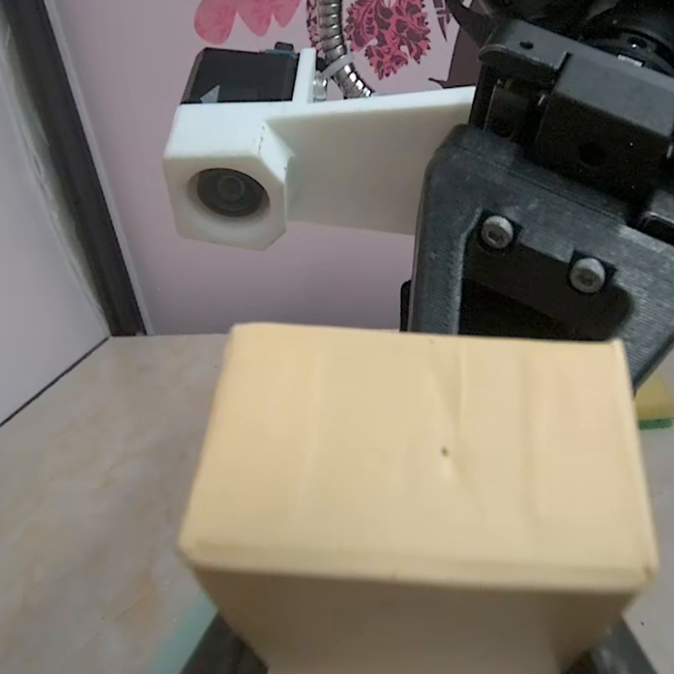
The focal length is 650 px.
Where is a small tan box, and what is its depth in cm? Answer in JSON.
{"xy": [423, 544], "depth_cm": 6.6}
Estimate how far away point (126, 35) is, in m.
0.699
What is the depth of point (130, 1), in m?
0.684
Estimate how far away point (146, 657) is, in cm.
36.9
